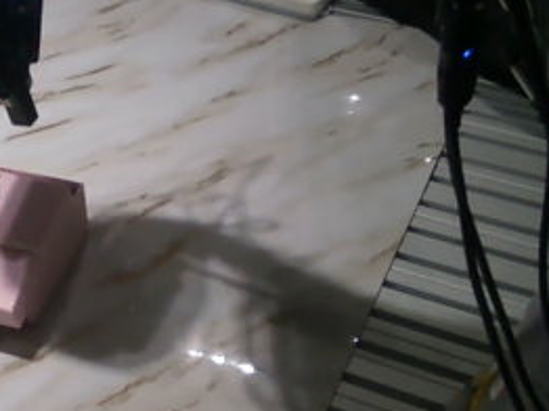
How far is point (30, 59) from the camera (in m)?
0.822
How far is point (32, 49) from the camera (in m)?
0.815
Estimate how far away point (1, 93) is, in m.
0.785
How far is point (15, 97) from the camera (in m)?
0.813
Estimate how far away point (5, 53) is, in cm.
77.4
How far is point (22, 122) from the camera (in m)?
0.827
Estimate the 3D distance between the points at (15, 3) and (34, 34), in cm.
4.5
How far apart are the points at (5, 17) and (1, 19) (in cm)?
1.8
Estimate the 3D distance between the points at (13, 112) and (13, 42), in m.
0.057
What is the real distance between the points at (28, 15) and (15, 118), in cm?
8.6
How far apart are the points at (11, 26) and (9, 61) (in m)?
0.029
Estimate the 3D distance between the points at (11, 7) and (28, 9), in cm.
4.4
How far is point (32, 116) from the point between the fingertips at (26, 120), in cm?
0.7
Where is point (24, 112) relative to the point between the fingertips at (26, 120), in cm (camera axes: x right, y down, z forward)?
0.1, -0.3, -2.1
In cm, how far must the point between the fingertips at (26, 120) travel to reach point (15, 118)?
2.2
